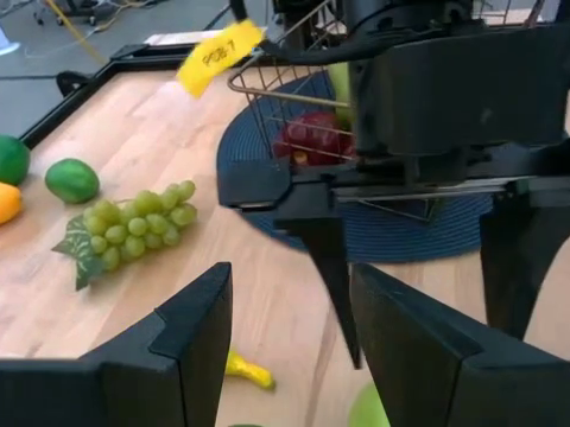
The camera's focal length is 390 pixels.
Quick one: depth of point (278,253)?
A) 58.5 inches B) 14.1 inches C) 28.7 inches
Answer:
B)
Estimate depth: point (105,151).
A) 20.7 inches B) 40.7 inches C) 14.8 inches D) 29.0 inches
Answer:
A)
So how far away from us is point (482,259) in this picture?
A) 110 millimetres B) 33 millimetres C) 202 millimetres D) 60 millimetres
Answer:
C)
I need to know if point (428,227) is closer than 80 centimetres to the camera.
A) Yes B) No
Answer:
A)
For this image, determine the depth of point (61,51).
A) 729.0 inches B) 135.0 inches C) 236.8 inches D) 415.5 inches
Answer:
B)
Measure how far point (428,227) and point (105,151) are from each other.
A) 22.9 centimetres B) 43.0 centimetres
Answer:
B)
